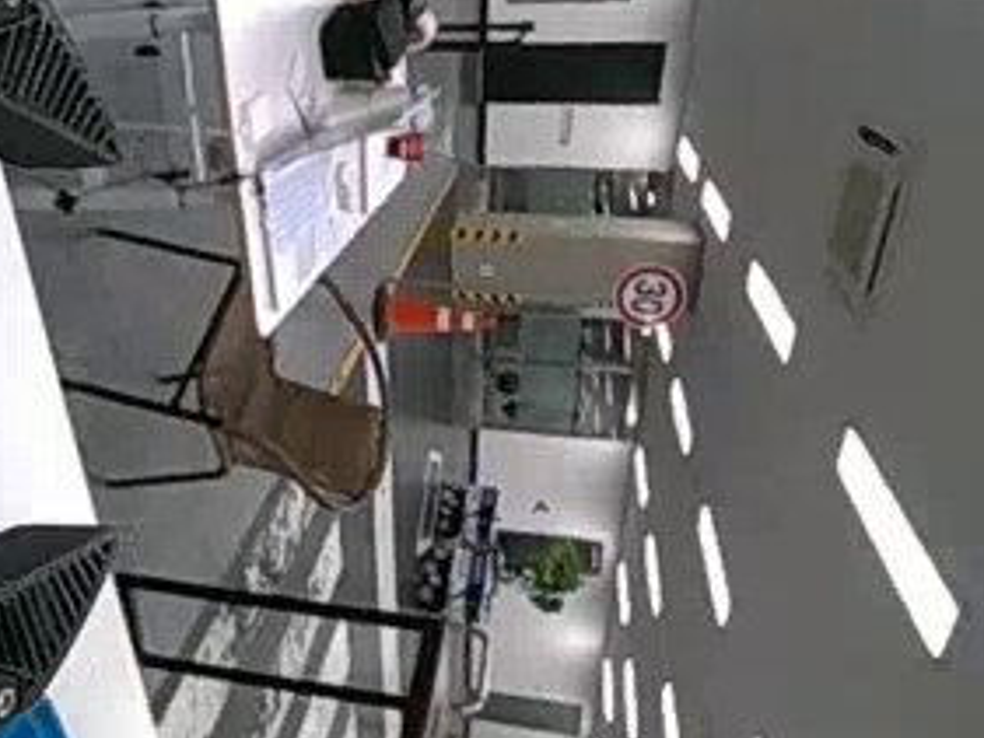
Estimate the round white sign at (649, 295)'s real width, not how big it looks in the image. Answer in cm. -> Roughly 43.8cm.
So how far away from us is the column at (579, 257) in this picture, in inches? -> Roughly 320.9in.
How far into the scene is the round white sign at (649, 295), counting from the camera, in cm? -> Roughly 489.5cm.
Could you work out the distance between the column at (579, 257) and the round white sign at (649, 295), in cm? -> Roughly 334.1cm.
